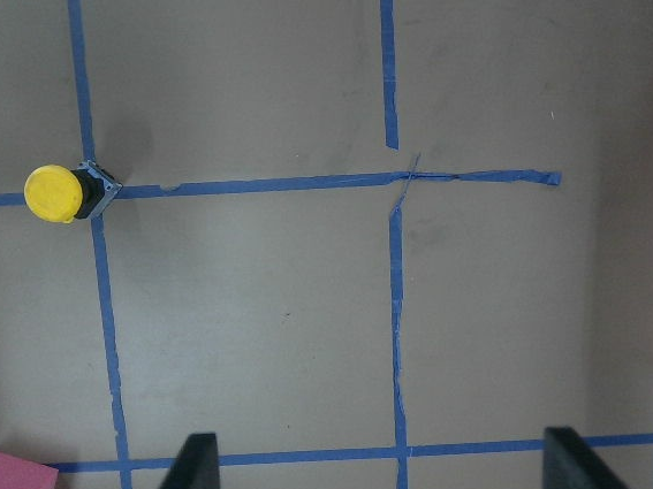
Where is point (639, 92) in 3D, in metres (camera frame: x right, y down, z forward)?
(0.248, -0.120, 0.418)

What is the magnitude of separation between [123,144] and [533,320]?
1.202ft

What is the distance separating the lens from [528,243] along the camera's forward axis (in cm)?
43.6

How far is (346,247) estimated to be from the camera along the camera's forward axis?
17.33 inches

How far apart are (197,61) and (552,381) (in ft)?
1.29

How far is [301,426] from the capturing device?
46.2 cm

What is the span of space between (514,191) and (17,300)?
422 millimetres

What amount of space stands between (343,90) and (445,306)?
7.68 inches

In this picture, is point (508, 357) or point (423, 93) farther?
point (508, 357)

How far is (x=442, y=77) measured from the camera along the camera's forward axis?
0.42m

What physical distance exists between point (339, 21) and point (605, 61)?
0.21 m

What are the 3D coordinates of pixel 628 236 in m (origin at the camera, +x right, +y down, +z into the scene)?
(0.248, -0.007, 0.434)

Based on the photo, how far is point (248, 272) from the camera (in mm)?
445

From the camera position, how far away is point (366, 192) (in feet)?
1.42

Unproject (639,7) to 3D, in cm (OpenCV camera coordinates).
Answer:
(24.2, -18.4, 40.9)

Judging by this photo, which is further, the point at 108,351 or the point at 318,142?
the point at 108,351

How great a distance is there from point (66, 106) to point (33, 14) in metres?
0.07

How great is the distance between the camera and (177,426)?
46.5cm

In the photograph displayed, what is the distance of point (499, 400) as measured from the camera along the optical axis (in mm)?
456

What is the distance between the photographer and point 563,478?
0.13 meters
